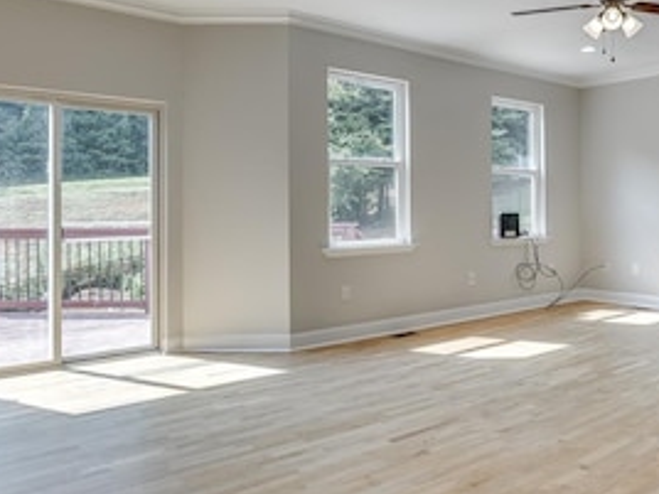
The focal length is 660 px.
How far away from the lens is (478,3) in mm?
4795

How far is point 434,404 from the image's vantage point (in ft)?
12.8

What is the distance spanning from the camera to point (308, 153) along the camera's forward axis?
5.59m

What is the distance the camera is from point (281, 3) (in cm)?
517

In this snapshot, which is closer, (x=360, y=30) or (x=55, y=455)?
(x=55, y=455)

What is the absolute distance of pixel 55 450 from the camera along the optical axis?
11.8 feet

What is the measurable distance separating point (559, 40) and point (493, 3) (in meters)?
1.29

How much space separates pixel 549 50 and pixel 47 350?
501 centimetres

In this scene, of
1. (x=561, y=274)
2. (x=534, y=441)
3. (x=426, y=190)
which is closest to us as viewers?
(x=534, y=441)

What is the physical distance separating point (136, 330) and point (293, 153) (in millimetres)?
1868

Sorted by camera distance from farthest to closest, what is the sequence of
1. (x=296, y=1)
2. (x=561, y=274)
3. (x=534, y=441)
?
1. (x=561, y=274)
2. (x=296, y=1)
3. (x=534, y=441)

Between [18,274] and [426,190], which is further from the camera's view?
[426,190]

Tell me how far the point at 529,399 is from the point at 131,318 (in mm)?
3272

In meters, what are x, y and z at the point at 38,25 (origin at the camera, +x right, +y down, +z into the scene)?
(-1.99, -1.60, 5.09)

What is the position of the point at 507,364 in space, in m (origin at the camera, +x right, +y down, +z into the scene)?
(1.34, 0.86, 4.74)

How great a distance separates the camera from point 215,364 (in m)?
5.22

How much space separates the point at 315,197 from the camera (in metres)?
5.66

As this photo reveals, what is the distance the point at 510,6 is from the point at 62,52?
3.33 meters

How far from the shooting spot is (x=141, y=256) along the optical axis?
18.5 ft

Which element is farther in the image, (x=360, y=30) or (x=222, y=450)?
(x=360, y=30)

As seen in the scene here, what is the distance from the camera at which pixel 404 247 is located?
6.19m

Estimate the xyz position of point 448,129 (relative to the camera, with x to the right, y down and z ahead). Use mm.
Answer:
(1236, -1202, 6457)

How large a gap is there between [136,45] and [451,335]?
140 inches
